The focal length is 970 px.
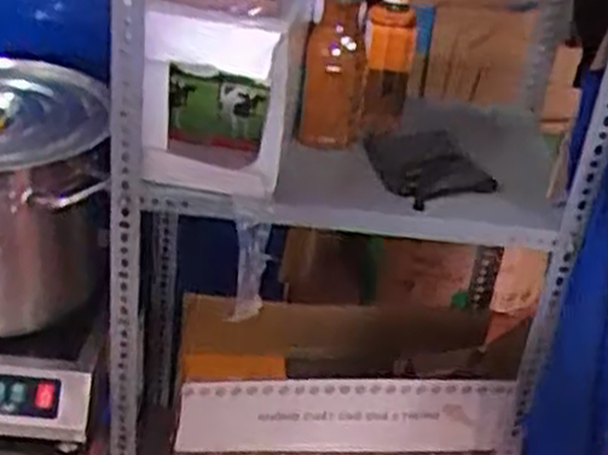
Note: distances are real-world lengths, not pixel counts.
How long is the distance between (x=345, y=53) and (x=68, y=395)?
0.584 m

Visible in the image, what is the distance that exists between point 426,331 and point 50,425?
0.594m

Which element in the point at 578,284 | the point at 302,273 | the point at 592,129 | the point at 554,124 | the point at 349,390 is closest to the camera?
the point at 592,129

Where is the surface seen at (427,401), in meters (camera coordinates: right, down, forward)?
(0.184, 0.260, 1.437)

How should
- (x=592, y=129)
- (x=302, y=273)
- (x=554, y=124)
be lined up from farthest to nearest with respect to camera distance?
(x=554, y=124) → (x=302, y=273) → (x=592, y=129)

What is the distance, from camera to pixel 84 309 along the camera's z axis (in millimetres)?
1394

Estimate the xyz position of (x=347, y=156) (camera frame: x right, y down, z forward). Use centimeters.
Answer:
(5.8, -9.5, 129.3)

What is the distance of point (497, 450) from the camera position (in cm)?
147.7

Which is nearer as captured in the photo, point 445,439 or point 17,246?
point 17,246

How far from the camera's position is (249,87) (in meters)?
1.196

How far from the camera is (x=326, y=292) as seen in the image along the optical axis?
5.288 ft

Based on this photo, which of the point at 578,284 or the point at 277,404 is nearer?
the point at 578,284

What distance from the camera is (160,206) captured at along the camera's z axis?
3.933ft

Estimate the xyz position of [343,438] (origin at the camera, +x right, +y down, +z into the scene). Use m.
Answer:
(0.060, 0.319, 1.453)

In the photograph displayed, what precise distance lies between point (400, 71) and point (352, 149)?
14.6 cm

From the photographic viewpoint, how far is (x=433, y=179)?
4.360 feet

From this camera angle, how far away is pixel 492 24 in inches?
75.69

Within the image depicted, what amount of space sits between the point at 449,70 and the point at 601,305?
99.3 cm

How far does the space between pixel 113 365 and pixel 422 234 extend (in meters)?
0.467

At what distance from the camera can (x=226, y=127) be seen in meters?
1.281

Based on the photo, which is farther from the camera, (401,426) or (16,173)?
(401,426)

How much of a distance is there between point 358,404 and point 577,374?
31.9 cm

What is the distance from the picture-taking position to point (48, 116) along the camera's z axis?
4.333 feet
